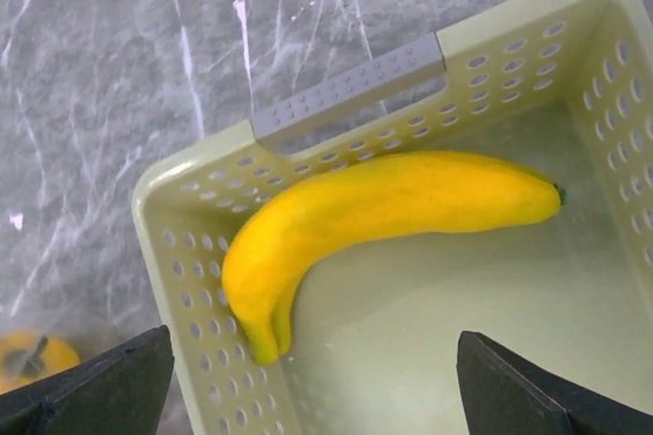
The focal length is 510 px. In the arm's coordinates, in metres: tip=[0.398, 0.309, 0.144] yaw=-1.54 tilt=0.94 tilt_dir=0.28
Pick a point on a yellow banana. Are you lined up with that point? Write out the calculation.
Yellow banana: at (363, 210)
Where the gripper would land if lowered vertically: (401, 321)
Offset right in the picture ≈ -0.002 m
Offset up in the picture ≈ 0.048 m
Picture right, in the arm's axes = (cos(yaw), sin(yaw)) = (cos(-1.54), sin(-1.54)) = (0.031, -1.000)
Picture up, in the arm's axes = (-sin(yaw), cos(yaw)) = (1.000, 0.031)
Move = offset right × picture right + offset up × picture up = -0.002 × (0.031, -1.000) + 0.048 × (1.000, 0.031) = (0.048, 0.003) m
Target = tip + move = (0.398, 0.309) + (0.048, 0.003) = (0.446, 0.312) m
Distance to move = √(0.048² + 0.003²) = 0.048 m
Lined up (within 0.02 m)? 0.048 ≥ 0.02, so no
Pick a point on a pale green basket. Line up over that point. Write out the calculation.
Pale green basket: at (344, 87)
Where the gripper would land if lowered vertically: (401, 321)
Offset right in the picture ≈ -0.005 m
Offset up in the picture ≈ 0.094 m
Picture right, in the arm's axes = (cos(yaw), sin(yaw)) = (cos(-1.54), sin(-1.54)) = (0.031, -1.000)
Picture up, in the arm's axes = (-sin(yaw), cos(yaw)) = (1.000, 0.031)
Move = offset right × picture right + offset up × picture up = -0.005 × (0.031, -1.000) + 0.094 × (1.000, 0.031) = (0.094, 0.008) m
Target = tip + move = (0.398, 0.309) + (0.094, 0.008) = (0.492, 0.317) m
Distance to move = √(0.094² + 0.008²) = 0.094 m
Lined up to begin with (within 0.02 m)? 0.094 ≥ 0.02, so no
